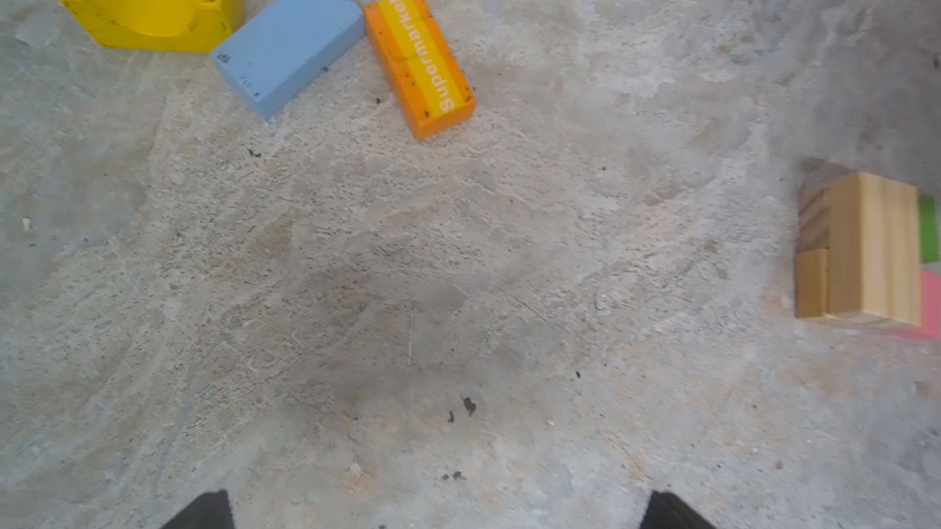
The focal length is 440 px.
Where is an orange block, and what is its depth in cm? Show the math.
Position in the image: (419, 64)
Opposite edges: (388, 76), (449, 48)
Apparent span = √((449 − 388)² + (76 − 48)²) = 67 px
True span ≈ 3.0 cm
Distance from the camera = focal length × true span ÷ apparent span = 440 × 3.0 ÷ 67 = 19.7 cm
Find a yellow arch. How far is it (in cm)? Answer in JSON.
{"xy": [146, 3], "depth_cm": 18.5}
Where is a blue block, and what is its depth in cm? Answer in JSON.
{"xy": [290, 40], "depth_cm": 18.7}
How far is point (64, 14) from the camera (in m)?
0.192
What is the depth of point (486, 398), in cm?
18.6
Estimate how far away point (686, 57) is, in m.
0.230
